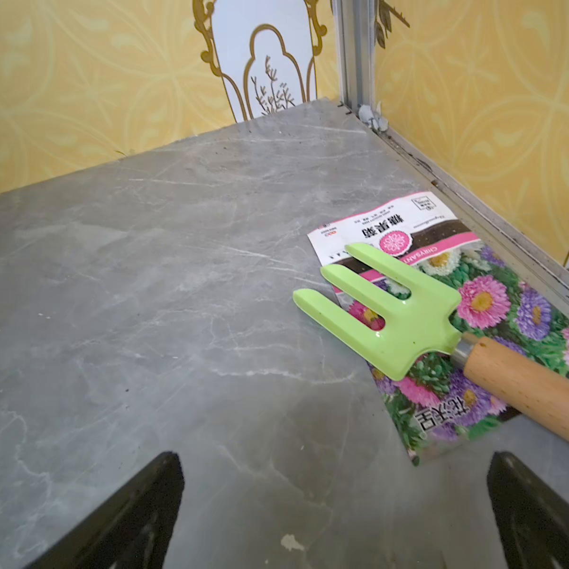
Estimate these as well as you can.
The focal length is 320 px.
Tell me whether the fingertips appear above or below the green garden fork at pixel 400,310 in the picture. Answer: below
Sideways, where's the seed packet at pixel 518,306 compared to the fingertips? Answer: right by 117 mm
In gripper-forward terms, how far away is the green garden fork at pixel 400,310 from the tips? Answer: 112 mm
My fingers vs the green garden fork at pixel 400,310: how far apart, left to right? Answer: right by 45 mm
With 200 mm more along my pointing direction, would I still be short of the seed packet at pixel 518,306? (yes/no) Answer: no
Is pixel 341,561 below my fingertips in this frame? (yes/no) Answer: yes
